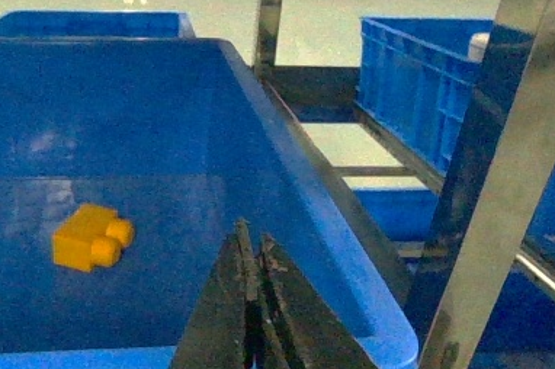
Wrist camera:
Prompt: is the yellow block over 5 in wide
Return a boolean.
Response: False

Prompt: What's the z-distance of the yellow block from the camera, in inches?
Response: 21.1

